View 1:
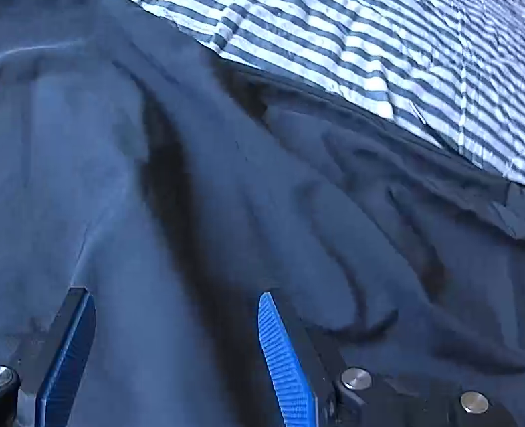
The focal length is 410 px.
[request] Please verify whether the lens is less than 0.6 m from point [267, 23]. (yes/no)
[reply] yes
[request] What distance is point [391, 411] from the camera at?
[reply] about 0.073 m
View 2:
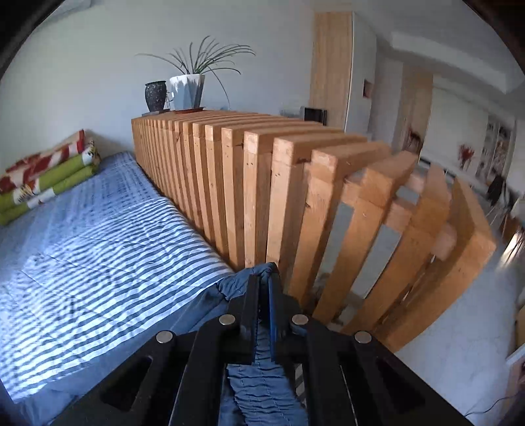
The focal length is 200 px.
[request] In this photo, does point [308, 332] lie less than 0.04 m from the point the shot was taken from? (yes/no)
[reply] no
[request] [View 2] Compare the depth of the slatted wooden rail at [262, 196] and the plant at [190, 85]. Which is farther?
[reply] the plant
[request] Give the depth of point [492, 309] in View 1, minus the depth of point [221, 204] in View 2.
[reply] -0.140 m
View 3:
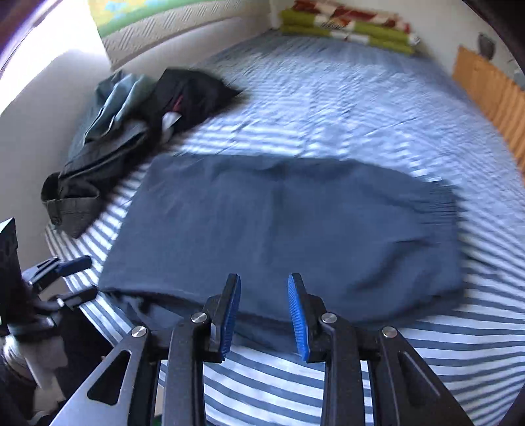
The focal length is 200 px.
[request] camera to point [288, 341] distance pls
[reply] about 0.179 m
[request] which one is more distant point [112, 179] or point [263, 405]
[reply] point [112, 179]
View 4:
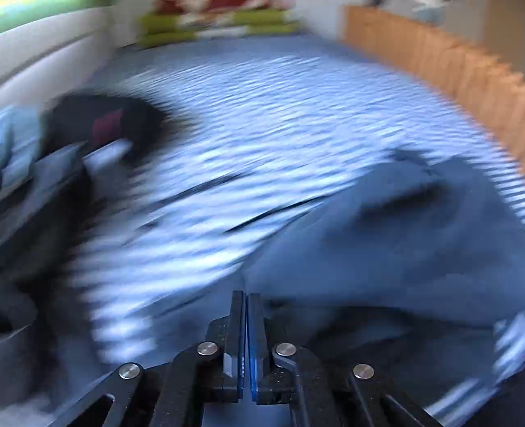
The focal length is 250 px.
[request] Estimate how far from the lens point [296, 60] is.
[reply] about 0.666 m
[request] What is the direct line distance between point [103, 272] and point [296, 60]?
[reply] about 0.746 m
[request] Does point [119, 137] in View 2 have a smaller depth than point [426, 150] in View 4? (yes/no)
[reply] no
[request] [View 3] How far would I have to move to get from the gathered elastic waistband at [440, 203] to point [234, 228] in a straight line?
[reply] about 0.281 m
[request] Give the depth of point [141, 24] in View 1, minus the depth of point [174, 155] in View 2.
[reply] -0.224 m
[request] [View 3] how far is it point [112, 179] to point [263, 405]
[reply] about 0.457 m
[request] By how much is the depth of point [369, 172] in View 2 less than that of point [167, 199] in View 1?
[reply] 0.054 m
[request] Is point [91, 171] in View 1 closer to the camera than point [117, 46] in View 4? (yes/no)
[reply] yes
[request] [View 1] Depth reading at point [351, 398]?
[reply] about 0.076 m
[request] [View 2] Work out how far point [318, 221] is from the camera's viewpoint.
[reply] about 0.219 m
